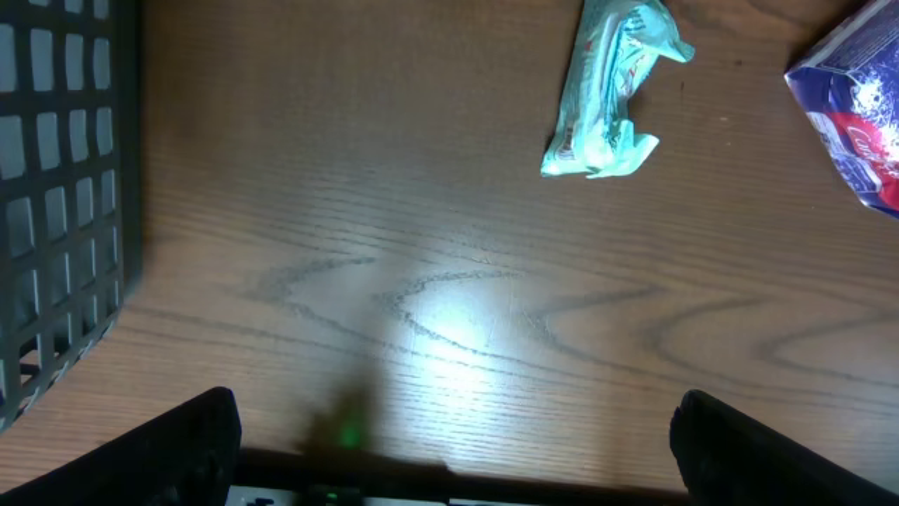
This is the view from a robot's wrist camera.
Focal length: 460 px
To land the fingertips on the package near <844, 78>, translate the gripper 22 cm right, 5 cm up and 20 cm forward.
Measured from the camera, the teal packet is 25 cm away.
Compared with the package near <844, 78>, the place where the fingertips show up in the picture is lower.
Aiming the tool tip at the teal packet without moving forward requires 10 cm right and 7 cm up.
